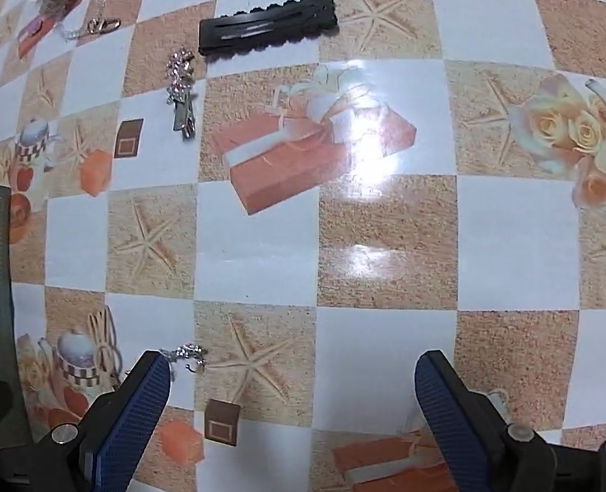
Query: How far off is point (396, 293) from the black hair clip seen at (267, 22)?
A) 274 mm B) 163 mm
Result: B
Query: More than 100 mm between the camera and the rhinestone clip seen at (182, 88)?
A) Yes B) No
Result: A
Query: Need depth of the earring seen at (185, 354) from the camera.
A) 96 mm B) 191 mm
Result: B
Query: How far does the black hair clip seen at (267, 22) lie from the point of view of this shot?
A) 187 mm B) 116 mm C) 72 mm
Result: A
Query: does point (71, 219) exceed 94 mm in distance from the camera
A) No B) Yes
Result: B
